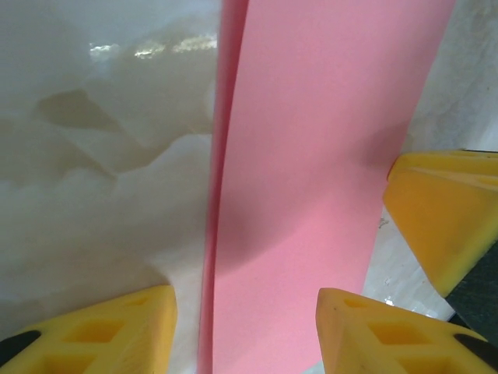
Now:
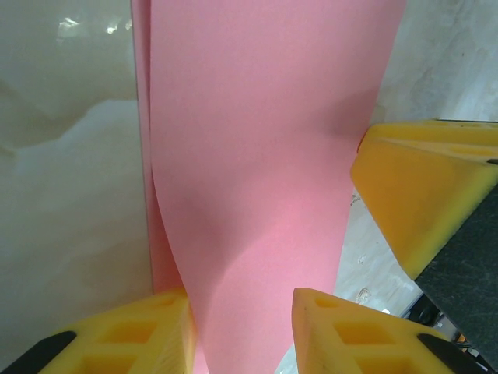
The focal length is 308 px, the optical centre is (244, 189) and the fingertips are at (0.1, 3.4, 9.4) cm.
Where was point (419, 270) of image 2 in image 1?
[449, 289]
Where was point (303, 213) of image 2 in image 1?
[336, 235]
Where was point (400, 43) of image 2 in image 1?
[429, 80]
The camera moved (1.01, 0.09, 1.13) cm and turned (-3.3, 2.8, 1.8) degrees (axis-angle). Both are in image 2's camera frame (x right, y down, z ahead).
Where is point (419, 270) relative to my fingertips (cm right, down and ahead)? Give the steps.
Match in image 1: (449, 289)
Lens distortion: small, but there's too little parallax to triangulate reliably
Depth by eye ≈ 7.4 cm
Right of the camera = (x - centre x) · depth / focal length = (419 - 244) · 7.4 / 308 = 4.2 cm
Down from the camera = (y - centre y) · depth / focal length = (270 - 189) · 7.4 / 308 = 1.9 cm
Offset = (right, down, depth) - fingertips = (4.2, 1.9, 7.4) - (0.1, 3.4, 9.4) = (4.1, -1.5, -2.0) cm
Between the fingers? no
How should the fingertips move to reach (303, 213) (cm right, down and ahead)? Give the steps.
Match in image 1: (336, 235)
Lens distortion: small
Without the rotation = (336, 235) rotated by (3.3, -2.8, -1.8) degrees = (320, 214)
Disparity in x = 320 - 303 = 17 px
Pixels from centre = 320 - 244 = 76 px
Depth = (focal length · move right - pixels from centre · move ahead) / disparity = (308 · 1.01 - 76 · 1.13) / 17 = (311.08 - 85.88) / 17 = 225.2 / 17 = 13.2 cm
Right of the camera = (x - centre x) · depth / focal length = (303 - 244) · 13.2 / 308 = 2.5 cm
Down from the camera = (y - centre y) · depth / focal length = (213 - 189) · 13.2 / 308 = 1.0 cm
Offset = (right, down, depth) - fingertips = (2.5, 1.0, 13.2) - (0.1, 3.4, 9.4) = (2.4, -2.4, 3.8) cm
Between the fingers? no
